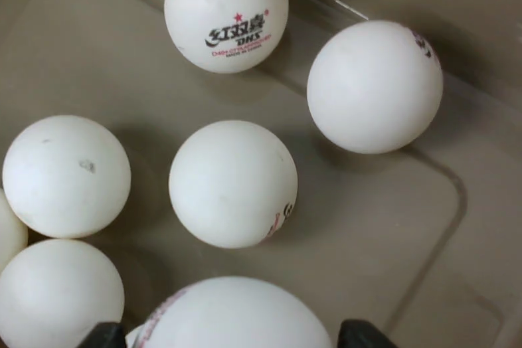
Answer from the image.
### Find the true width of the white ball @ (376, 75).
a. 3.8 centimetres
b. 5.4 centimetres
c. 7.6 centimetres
a

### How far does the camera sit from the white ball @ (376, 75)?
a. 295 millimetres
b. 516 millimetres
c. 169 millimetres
c

